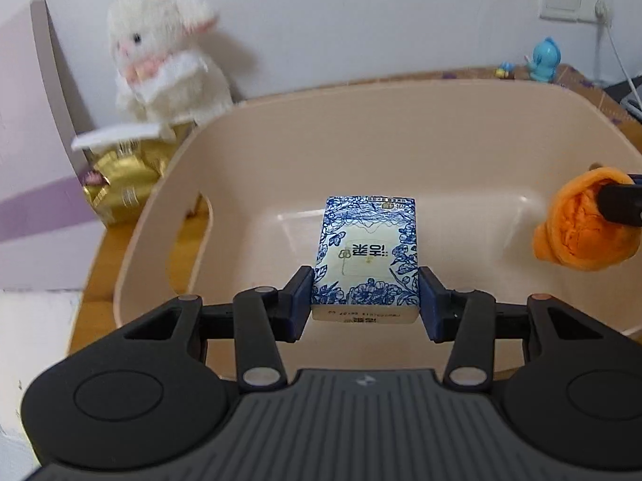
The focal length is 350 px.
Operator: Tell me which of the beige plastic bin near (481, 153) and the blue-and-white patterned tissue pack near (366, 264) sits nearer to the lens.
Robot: The blue-and-white patterned tissue pack.
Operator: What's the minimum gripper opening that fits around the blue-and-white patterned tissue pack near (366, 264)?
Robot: 4.4cm.
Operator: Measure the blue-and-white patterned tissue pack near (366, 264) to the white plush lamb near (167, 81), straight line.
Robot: 32.7cm.
